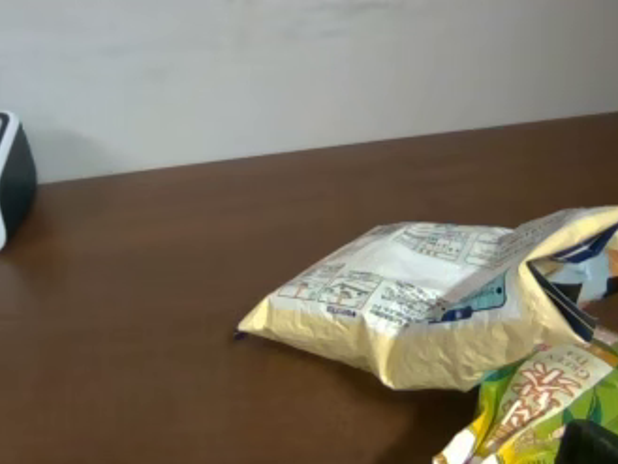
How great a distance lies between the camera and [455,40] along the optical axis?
590mm

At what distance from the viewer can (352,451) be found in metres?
0.30

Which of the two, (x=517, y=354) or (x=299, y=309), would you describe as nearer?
(x=517, y=354)

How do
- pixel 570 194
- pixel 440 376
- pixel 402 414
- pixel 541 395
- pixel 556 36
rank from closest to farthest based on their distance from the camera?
1. pixel 541 395
2. pixel 440 376
3. pixel 402 414
4. pixel 570 194
5. pixel 556 36

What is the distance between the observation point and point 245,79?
591mm

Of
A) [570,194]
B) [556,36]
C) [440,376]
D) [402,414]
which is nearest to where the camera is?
[440,376]

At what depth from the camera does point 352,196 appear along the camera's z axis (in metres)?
0.53

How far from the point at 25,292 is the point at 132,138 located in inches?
8.67

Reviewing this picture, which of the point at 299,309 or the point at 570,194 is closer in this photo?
the point at 299,309

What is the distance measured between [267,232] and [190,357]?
15.0cm

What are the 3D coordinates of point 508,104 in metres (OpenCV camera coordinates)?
(0.198, -0.129, 0.628)

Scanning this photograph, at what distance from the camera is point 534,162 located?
0.56 m

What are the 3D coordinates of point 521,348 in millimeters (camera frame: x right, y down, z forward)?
(84, 46, 252)

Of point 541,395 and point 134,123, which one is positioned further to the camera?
point 134,123

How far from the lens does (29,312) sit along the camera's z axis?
0.42m

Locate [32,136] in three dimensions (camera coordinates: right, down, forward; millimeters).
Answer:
(-283, -98, 600)

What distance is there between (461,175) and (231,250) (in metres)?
0.22

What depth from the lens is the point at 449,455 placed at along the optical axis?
234 millimetres

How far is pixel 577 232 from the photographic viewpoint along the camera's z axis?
0.846ft

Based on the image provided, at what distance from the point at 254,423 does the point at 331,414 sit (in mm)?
41

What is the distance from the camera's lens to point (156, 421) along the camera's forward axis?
32.6 cm

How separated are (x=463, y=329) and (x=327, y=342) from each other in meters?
0.09

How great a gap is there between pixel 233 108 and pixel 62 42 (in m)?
0.17
